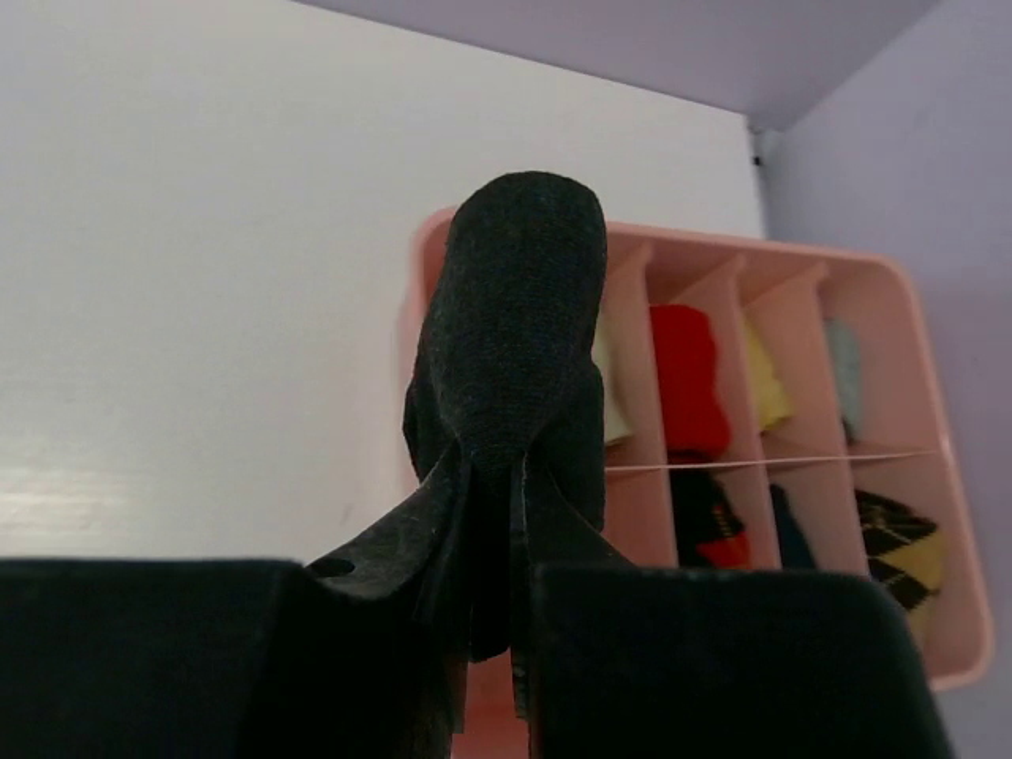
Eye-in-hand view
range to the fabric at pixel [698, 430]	33 cm
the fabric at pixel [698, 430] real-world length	9 cm
